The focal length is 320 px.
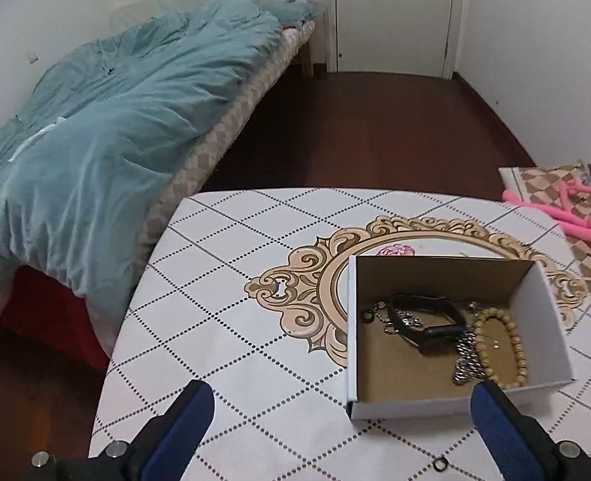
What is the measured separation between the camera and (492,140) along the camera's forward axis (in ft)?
4.417

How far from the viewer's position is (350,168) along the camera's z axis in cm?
122.0

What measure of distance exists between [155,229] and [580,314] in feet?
1.922

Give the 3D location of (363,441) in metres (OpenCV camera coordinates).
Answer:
(0.051, 0.160, 0.212)

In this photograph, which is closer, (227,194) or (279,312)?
(279,312)

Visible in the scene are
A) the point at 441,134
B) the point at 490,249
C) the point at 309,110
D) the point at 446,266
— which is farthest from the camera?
the point at 309,110

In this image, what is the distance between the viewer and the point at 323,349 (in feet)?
0.897

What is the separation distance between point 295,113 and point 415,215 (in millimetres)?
1426

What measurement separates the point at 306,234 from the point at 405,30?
2.170 meters

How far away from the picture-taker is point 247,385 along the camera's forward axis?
259 millimetres

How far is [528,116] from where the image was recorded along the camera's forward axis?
42.33 inches

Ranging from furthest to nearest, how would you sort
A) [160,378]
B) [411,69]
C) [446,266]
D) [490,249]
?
[411,69], [490,249], [160,378], [446,266]

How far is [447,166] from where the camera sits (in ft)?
3.929

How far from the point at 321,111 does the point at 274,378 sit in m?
1.596

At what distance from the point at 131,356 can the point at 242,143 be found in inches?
51.13

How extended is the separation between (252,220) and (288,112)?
4.646ft

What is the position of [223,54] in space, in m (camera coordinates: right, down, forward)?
(-0.190, -0.465, 0.673)

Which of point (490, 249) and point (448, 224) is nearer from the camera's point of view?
point (490, 249)

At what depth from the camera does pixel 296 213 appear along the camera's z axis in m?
0.402

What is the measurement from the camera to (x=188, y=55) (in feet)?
2.192

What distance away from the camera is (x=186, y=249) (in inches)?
15.10

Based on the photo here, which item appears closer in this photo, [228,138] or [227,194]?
[227,194]

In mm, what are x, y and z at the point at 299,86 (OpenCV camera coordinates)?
(-5, -1034, 1942)
